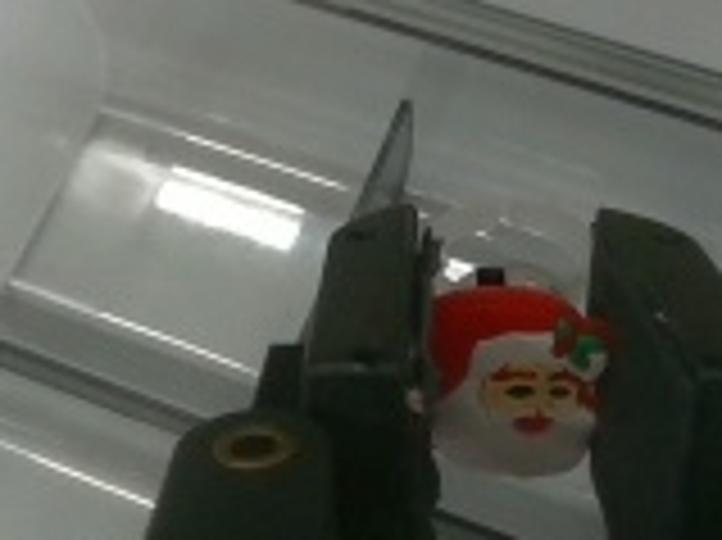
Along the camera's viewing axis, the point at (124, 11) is 16.9 cm out.
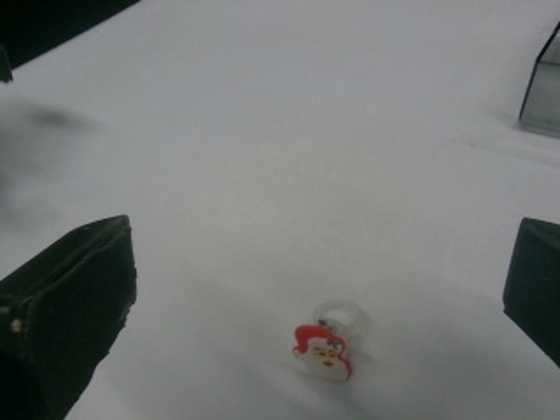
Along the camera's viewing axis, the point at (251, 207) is 22.1 cm out.
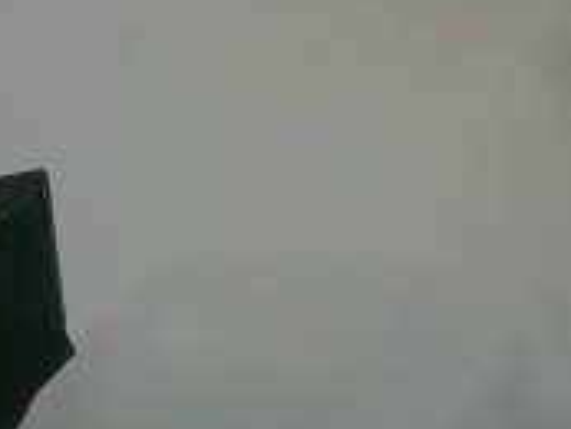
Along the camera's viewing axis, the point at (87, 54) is 24.7 cm out.
